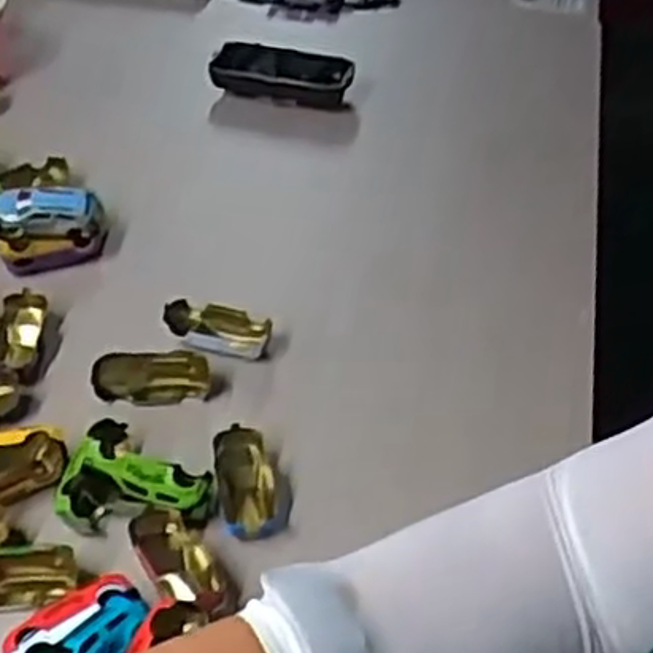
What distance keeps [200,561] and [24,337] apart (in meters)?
0.211

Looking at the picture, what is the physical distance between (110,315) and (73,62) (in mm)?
289

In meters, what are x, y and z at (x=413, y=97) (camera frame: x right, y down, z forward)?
(0.067, -0.173, 0.805)

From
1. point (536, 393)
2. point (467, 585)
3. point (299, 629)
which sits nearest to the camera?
point (299, 629)

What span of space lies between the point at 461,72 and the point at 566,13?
12.4 cm

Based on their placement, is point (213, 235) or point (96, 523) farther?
point (213, 235)

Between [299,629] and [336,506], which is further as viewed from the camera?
[336,506]

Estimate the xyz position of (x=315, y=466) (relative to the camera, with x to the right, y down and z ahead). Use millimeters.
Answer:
(-6, 77, 575)

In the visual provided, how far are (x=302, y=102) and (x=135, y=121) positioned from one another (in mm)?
124

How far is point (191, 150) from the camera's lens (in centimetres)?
76.6

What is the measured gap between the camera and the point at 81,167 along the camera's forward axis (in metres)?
0.744

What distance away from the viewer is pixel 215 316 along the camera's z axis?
2.039 feet

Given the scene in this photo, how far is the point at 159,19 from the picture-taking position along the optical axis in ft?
2.915

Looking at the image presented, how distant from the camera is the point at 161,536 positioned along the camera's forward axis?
511mm

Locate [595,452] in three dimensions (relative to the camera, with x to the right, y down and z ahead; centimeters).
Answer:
(11.1, 5.2, 42.8)

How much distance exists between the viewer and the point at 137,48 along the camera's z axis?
2.824ft

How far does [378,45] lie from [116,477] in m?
0.452

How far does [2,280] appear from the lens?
671 millimetres

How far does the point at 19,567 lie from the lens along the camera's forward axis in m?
0.503

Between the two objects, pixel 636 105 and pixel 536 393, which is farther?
pixel 636 105

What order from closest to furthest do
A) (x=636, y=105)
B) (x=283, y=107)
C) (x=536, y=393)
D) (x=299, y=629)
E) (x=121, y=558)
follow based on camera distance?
(x=299, y=629)
(x=121, y=558)
(x=536, y=393)
(x=283, y=107)
(x=636, y=105)

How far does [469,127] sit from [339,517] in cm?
34.8

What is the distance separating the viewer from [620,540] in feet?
1.340
